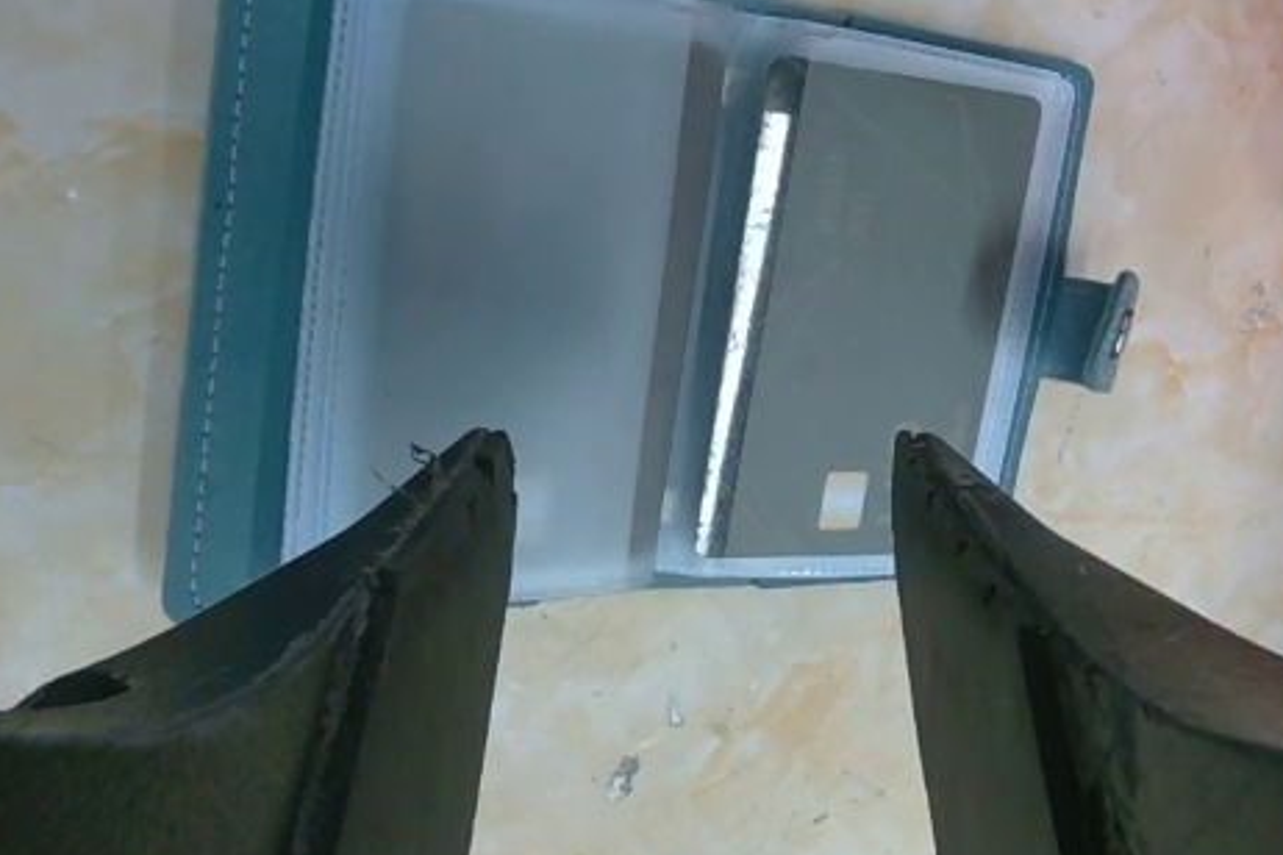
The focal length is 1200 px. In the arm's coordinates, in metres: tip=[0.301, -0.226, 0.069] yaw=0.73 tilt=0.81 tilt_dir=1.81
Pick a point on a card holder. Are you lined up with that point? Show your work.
Card holder: at (512, 251)
Where the gripper would land if lowered vertically: (581, 391)
Gap right in the image ~ -0.010 m
Gap up in the image ~ 0.023 m
Image right, in the arm's axes = (cos(yaw), sin(yaw)) = (cos(0.73), sin(0.73)) = (0.745, 0.667)
Image up, in the arm's axes = (-sin(yaw), cos(yaw)) = (-0.667, 0.745)
Move = gap right * image right + gap up * image up = -0.010 * (0.745, 0.667) + 0.023 * (-0.667, 0.745) = (-0.023, 0.010) m
Target = tip + move = (0.301, -0.226) + (-0.023, 0.010) = (0.278, -0.216) m
Length of the move = sqrt((-0.023)**2 + 0.010**2) = 0.025 m
Lined up (within 0.02 m)? 0.025 >= 0.02, so no
